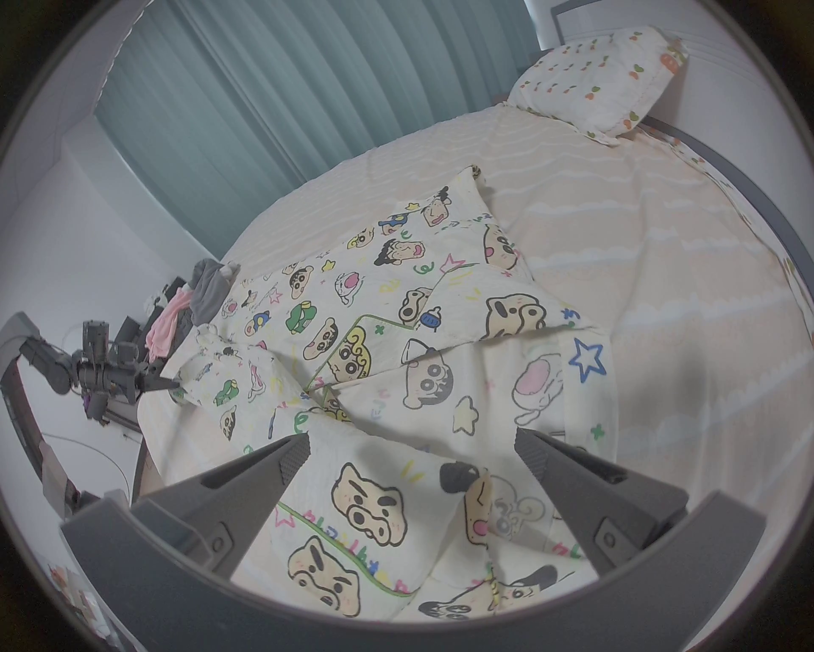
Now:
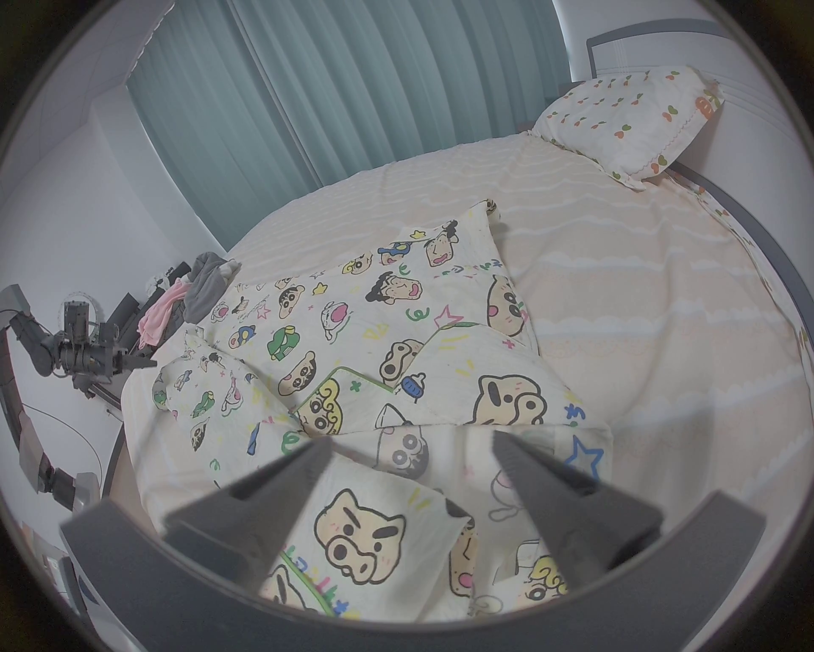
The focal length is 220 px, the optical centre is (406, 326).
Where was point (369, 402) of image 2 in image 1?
[394, 341]
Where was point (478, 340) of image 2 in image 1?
[480, 274]
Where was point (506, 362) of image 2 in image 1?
[507, 286]
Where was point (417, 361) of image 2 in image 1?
[431, 300]
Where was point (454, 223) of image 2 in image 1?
[445, 188]
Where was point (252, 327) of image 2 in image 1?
[266, 313]
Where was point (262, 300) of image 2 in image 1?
[271, 288]
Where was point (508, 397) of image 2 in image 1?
[512, 310]
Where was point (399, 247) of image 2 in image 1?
[397, 218]
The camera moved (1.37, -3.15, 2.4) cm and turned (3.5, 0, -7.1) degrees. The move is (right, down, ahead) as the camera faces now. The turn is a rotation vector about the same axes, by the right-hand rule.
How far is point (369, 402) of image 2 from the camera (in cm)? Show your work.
Same point in image 1: (394, 341)
Lens distortion: small
Without the rotation = (394, 341) rotated by (-3.5, 0, 7.1) degrees = (391, 353)
Parallax in y = 353 − 402 = -49 px
Pixels from centre = 353 − 326 = 27 px
Depth = (focal length × move down − pixels from centre × move ahead) / parallax = (220 × (-3.15) − 27 × 2.4) / (-49) = (-693 − 64.8) / (-49) = -757.8 / (-49) = 15.5 cm
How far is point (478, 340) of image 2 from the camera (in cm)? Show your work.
Same point in image 1: (480, 274)
Lens distortion: small
Without the rotation = (480, 274) rotated by (-3.5, 0, 7.1) degrees = (484, 297)
Parallax in y = 297 − 340 = -43 px
Pixels from centre = 297 − 326 = -29 px
Depth = (focal length × move down − pixels from centre × move ahead) / parallax = (220 × (-3.15) − (-29) × 2.4) / (-43) = (-693 − (-69.6)) / (-43) = -623.4 / (-43) = 14.5 cm
